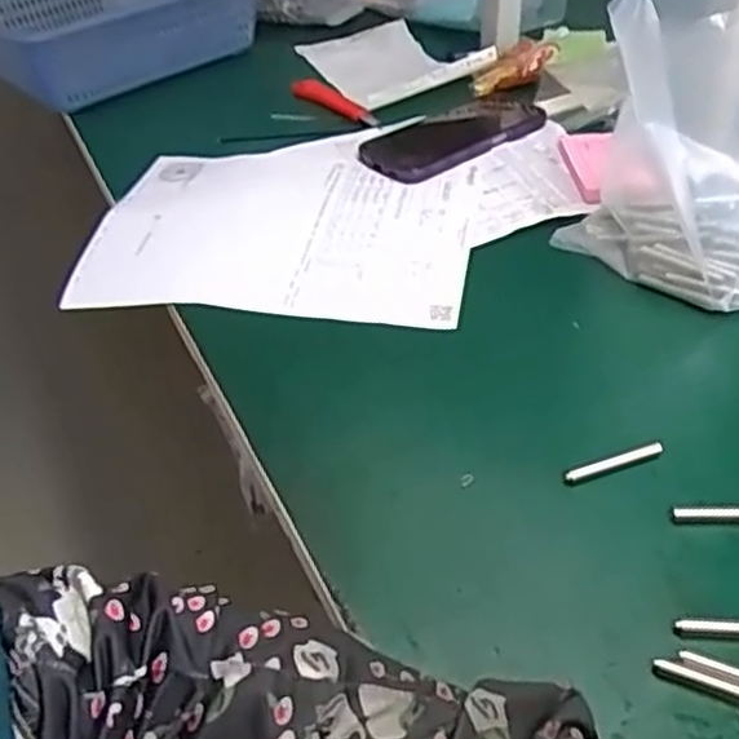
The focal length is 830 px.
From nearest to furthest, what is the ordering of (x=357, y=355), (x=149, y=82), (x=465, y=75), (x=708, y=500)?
(x=708, y=500) → (x=357, y=355) → (x=465, y=75) → (x=149, y=82)

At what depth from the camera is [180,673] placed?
298 millimetres

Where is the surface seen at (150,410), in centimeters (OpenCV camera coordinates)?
(-62.4, 11.5, 237.9)

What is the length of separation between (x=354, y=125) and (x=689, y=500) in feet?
1.641

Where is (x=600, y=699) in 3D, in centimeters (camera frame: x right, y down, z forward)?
(10.2, 14.5, 36.8)

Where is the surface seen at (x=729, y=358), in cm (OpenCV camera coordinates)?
(23.1, -0.7, 52.9)

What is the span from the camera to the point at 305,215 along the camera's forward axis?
2.154 feet

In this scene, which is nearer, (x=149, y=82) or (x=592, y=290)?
(x=592, y=290)

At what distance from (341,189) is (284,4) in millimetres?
437

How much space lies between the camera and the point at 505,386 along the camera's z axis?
1.657ft

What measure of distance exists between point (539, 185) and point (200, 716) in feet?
1.672

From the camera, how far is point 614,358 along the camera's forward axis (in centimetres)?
53.0

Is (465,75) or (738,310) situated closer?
(738,310)

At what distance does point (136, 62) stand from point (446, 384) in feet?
1.842

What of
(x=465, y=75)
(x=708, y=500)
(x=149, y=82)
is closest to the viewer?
(x=708, y=500)

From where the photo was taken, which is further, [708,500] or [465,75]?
[465,75]

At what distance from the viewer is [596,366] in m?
0.520

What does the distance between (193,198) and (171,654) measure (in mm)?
483

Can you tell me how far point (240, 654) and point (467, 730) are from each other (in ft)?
0.282

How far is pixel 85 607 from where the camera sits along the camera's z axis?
0.303 metres

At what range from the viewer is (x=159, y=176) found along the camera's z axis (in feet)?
2.397

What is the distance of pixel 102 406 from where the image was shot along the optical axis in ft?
7.868

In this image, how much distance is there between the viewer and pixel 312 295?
590 millimetres
